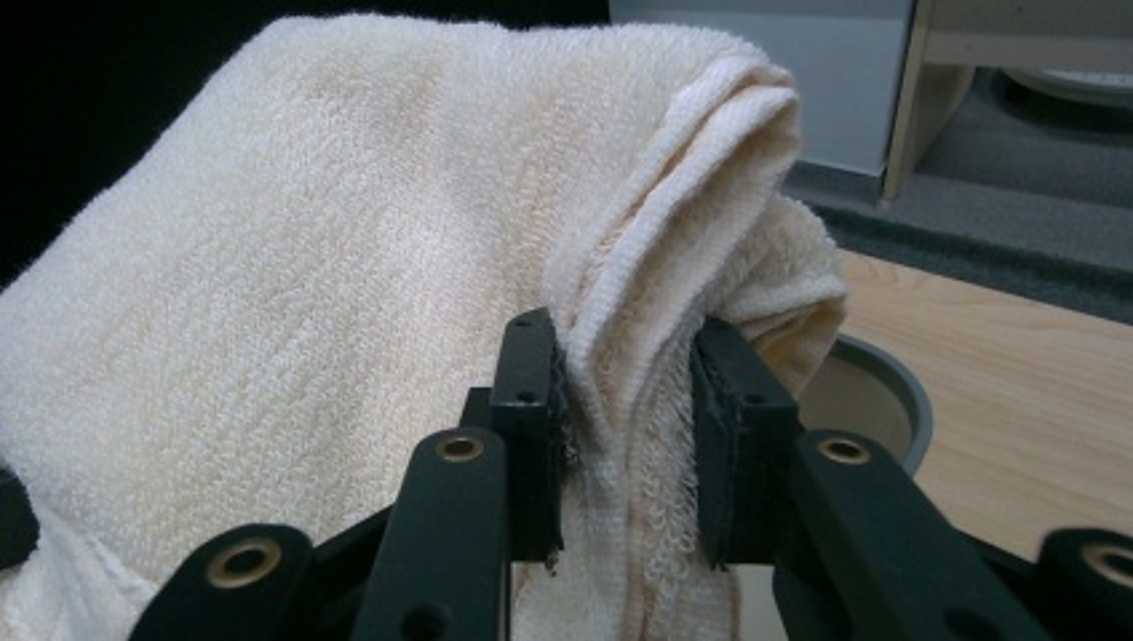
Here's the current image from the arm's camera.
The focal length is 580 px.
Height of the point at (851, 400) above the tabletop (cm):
6.3
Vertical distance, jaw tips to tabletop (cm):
19.8
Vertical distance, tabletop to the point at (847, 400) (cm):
6.2
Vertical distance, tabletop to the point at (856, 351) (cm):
8.7
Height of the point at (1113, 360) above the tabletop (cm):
0.0
